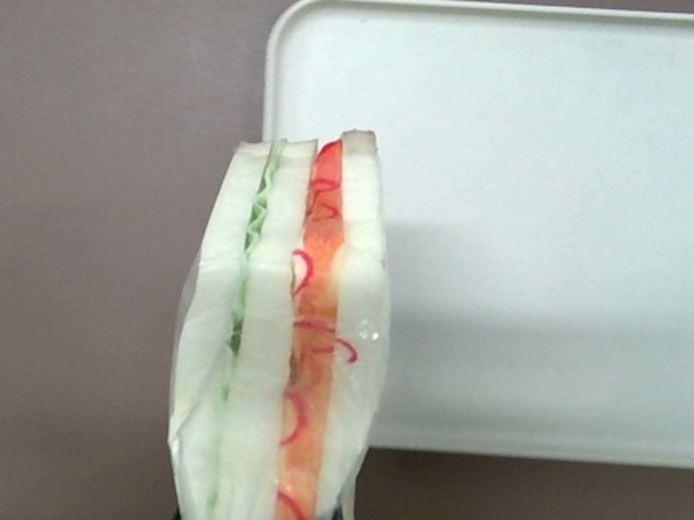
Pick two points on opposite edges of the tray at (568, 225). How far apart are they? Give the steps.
Physical size ≈ 27.1 cm
Edges: (534, 456), (558, 8)
Size in pixels = √((558 - 534)² + (456 - 8)²) = 449 px
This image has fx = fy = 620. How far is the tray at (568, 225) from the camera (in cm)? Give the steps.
Depth = focal length · physical size / size in pixels = 620 · 27.1 / 449 = 37.4 cm
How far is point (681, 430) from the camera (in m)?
0.39
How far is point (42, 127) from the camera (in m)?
0.38
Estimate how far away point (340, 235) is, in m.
0.17
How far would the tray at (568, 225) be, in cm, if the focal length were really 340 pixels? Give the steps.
Depth = focal length · physical size / size in pixels = 340 · 27.1 / 449 = 20.5 cm
